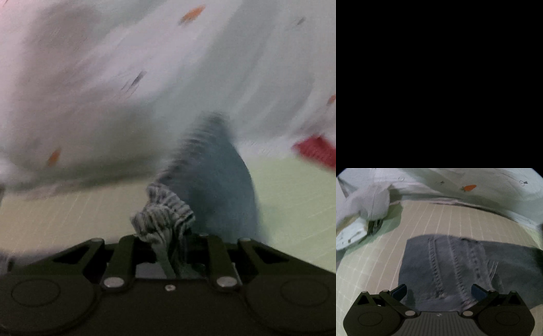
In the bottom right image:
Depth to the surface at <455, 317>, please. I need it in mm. 53 mm
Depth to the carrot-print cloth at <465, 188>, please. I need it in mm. 348 mm
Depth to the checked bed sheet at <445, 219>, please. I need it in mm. 357 mm
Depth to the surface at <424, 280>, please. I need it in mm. 166 mm
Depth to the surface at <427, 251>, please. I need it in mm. 192 mm
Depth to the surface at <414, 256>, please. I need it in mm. 195 mm
